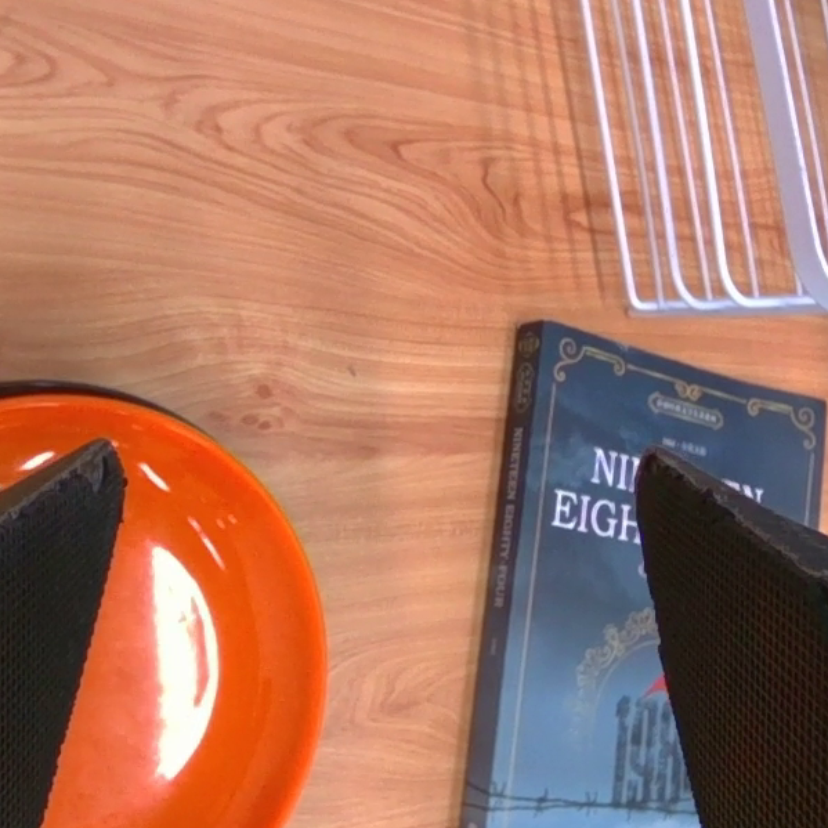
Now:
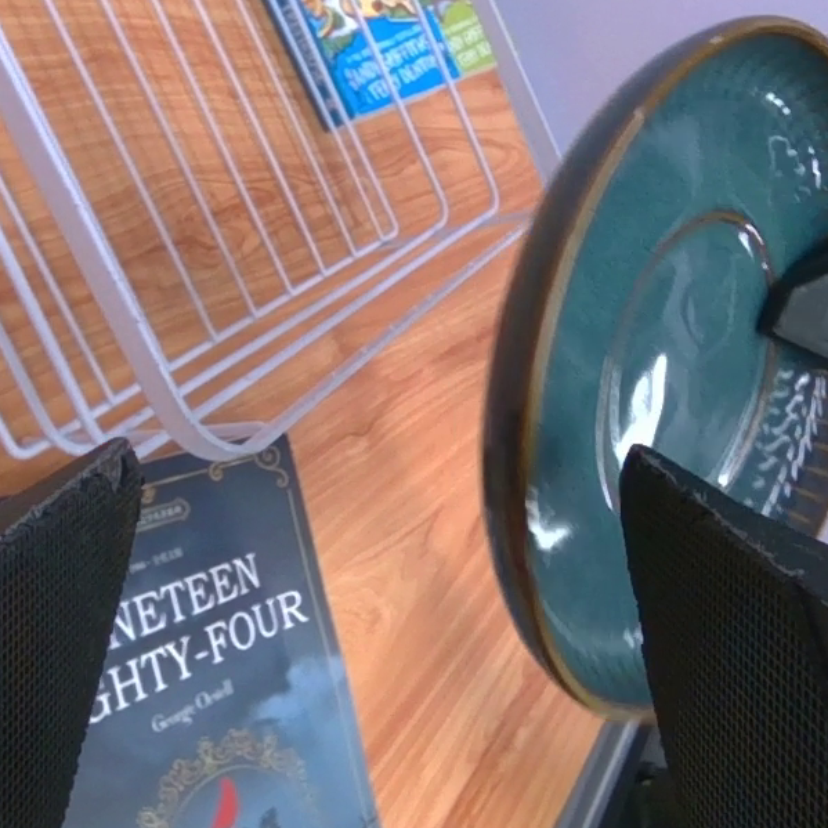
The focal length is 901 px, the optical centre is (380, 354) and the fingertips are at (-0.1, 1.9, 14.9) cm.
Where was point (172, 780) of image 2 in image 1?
[613, 636]
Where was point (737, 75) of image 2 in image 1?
out of view
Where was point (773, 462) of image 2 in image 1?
out of view
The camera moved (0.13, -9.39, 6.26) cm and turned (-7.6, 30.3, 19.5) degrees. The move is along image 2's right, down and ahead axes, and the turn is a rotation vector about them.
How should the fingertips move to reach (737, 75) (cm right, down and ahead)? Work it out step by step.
Same point in image 1: out of view, so can't triangulate
Estimated depth: about 16.7 cm
Right of the camera = (x - centre x) * depth / focal length = (737 - 380) * 16.7 / 901 = 6.6 cm
Down from the camera = (y - centre y) * depth / focal length = (75 - 354) * 16.7 / 901 = -5.2 cm
Offset = (right, down, depth) - fingertips = (6.6, -5.2, 16.7) - (-0.1, 1.9, 14.9) = (6.7, -7.1, 1.8) cm
Between the fingers? no
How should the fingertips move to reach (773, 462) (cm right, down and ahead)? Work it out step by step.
Same point in image 1: out of view, so can't triangulate
Estimated depth: about 20.8 cm
Right of the camera = (x - centre x) * depth / focal length = (773 - 380) * 20.8 / 901 = 9.1 cm
Down from the camera = (y - centre y) * depth / focal length = (462 - 354) * 20.8 / 901 = 2.5 cm
Offset = (right, down, depth) - fingertips = (9.1, 2.5, 20.8) - (-0.1, 1.9, 14.9) = (9.2, 0.6, 5.9) cm
Between the fingers? no
